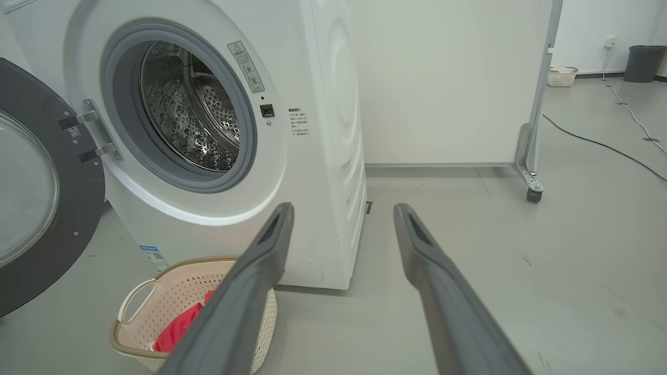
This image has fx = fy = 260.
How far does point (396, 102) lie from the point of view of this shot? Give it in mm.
It's about 902 mm away.

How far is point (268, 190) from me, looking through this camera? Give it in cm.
It's 50.2 cm away.

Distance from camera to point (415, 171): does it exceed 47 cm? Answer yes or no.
Yes.

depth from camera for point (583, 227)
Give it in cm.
It's roughly 67.0 cm from the lens.

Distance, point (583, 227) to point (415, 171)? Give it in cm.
Straight line: 60.0 cm.

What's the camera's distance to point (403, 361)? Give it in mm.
468 mm, roughly.

